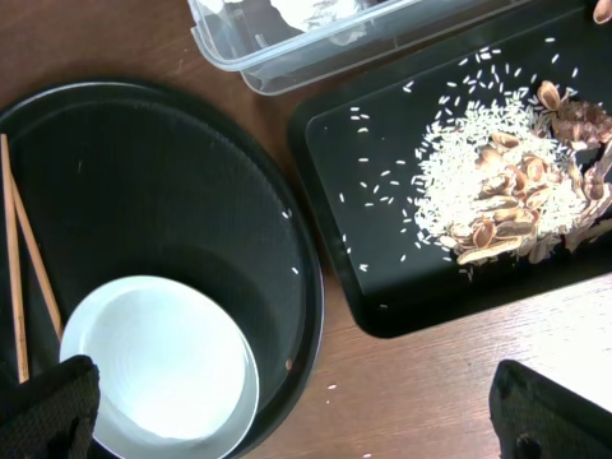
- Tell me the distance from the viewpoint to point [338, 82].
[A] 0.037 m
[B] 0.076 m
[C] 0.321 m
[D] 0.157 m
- C
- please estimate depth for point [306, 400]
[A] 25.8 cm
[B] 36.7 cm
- B
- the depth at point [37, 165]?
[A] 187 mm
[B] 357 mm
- B
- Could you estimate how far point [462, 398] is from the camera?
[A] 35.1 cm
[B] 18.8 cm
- A
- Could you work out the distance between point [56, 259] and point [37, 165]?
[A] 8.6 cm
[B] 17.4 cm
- A
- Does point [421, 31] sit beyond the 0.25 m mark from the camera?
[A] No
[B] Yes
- B
